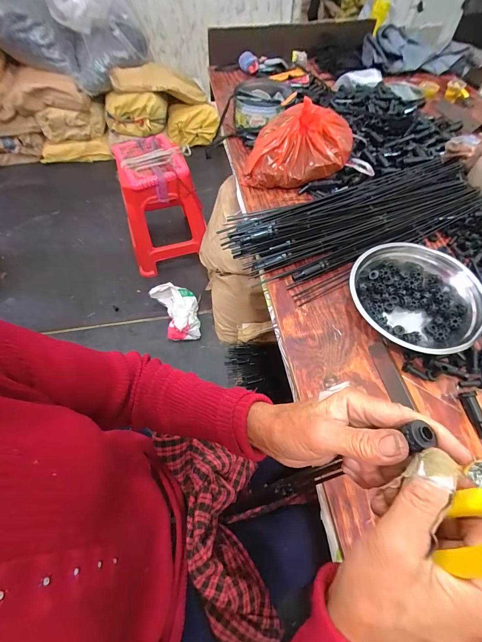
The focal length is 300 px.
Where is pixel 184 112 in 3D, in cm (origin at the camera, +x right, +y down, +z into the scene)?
(-39.4, -146.5, 209.3)

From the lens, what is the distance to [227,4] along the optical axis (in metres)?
1.941

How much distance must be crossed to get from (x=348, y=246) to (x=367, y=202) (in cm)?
12.4

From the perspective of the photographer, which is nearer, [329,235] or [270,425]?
[270,425]

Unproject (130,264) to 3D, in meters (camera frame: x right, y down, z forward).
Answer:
(-0.603, -0.312, 1.631)

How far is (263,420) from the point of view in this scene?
0.267m

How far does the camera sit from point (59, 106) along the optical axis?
1.870 metres

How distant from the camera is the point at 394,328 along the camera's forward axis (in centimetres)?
51.9

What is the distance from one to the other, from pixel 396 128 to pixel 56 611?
3.810 feet

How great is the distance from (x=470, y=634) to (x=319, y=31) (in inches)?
67.86

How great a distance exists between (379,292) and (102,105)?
2.200 m

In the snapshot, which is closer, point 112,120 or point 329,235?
point 329,235

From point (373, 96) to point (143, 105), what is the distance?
1.549m

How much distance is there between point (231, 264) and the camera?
109.8cm

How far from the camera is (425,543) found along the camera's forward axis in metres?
0.166

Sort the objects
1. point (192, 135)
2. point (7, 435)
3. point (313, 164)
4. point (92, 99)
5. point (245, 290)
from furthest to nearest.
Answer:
point (192, 135) > point (92, 99) > point (245, 290) > point (313, 164) > point (7, 435)

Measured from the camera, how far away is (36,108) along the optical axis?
185.3 cm

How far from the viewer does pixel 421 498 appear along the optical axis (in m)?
0.176

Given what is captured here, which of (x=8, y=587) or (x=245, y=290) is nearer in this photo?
(x=8, y=587)

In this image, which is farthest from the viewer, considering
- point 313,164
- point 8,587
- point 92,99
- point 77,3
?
point 92,99

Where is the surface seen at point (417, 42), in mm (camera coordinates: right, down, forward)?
(703, -1109, 1186)

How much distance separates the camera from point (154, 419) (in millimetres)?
366

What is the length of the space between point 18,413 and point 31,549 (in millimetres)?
86
